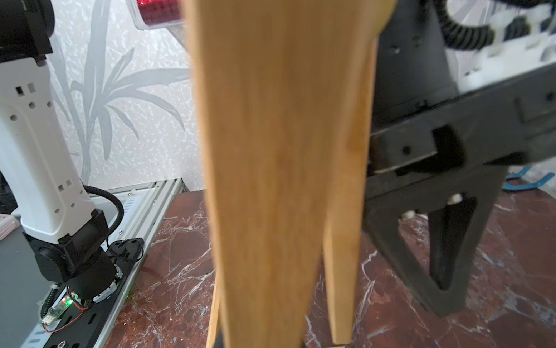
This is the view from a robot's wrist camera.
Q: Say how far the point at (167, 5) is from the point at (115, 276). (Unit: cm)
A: roughly 41.8cm
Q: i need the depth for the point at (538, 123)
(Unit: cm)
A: roughly 8.6cm
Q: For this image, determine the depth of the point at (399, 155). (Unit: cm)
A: roughly 8.4cm
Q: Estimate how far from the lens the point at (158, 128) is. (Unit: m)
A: roughly 0.587m
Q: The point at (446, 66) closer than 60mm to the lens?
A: no
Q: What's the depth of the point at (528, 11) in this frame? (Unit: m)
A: roughly 0.118m
